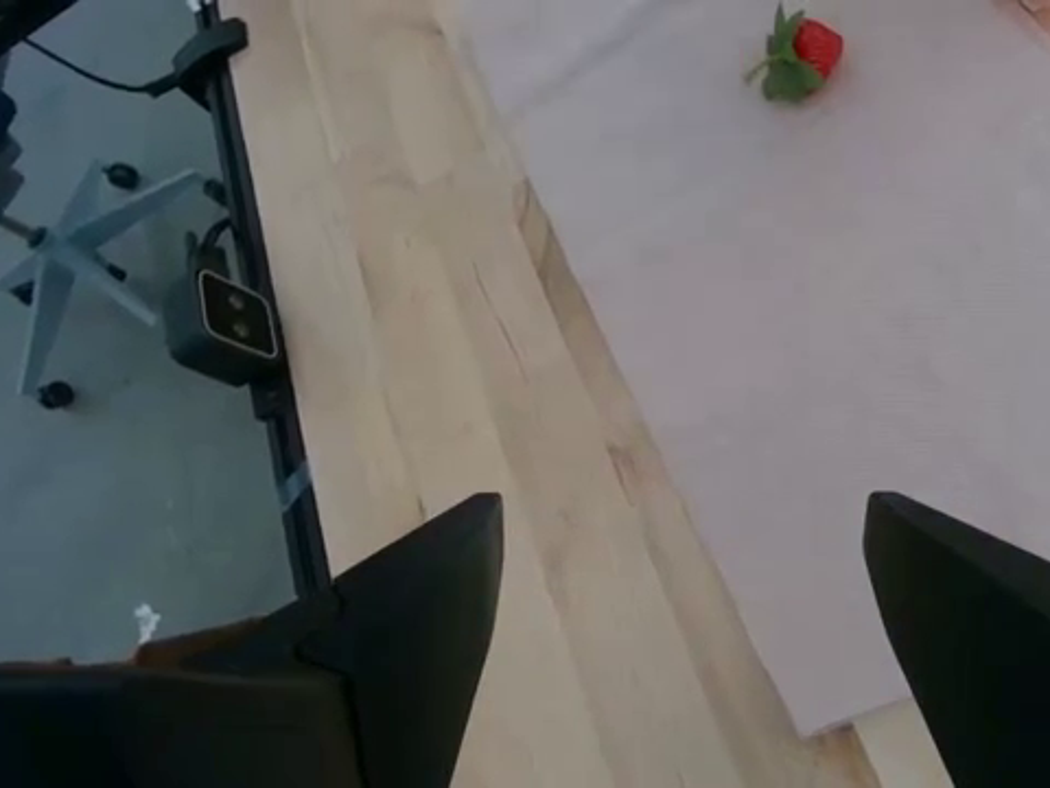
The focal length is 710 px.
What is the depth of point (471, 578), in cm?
8.8
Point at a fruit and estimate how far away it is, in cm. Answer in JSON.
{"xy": [797, 64], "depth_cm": 31.7}
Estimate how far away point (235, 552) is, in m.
1.454
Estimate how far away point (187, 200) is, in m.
1.843
